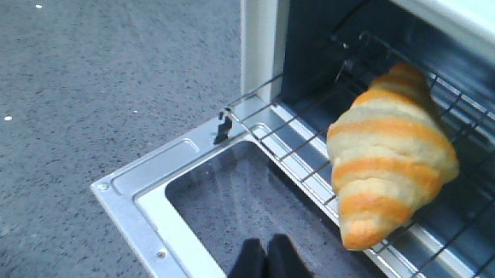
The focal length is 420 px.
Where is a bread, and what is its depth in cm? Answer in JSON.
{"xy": [393, 157], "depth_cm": 24.4}
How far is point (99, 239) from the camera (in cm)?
32.7
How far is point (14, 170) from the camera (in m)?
0.361
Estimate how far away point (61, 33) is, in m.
0.491
